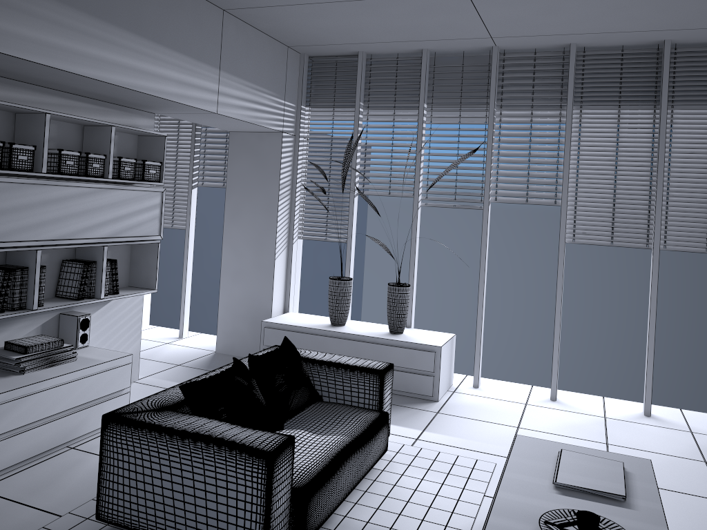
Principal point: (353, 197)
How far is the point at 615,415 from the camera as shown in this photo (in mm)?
4869

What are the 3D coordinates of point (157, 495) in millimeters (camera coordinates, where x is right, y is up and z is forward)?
(-850, -1293, 2634)

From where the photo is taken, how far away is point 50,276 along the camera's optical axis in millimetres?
4149

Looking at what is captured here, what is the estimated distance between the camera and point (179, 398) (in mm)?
3020

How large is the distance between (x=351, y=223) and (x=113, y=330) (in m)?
2.32

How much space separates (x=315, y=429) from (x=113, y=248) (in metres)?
2.28

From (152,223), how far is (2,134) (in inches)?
49.4

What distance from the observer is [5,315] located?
3.55 m

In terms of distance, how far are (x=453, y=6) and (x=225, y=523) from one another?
11.8ft

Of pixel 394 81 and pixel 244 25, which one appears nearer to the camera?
pixel 244 25

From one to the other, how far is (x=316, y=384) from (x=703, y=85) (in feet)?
12.7

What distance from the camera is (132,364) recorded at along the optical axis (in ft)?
16.3

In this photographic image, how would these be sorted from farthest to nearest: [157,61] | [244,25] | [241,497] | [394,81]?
1. [394,81]
2. [244,25]
3. [157,61]
4. [241,497]

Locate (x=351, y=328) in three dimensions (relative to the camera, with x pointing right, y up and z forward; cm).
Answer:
(-2, -118, 548)

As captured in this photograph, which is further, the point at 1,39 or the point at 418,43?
the point at 418,43

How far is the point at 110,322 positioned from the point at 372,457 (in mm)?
2435

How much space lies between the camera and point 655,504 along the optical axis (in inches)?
100

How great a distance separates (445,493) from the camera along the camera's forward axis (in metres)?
3.35

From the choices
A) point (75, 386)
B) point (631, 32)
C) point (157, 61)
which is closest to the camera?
point (75, 386)

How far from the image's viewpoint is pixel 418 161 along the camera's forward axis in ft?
18.6

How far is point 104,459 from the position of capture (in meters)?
2.74

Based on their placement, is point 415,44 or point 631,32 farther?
point 415,44

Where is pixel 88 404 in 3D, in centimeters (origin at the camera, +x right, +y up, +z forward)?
(-166, -130, 382)
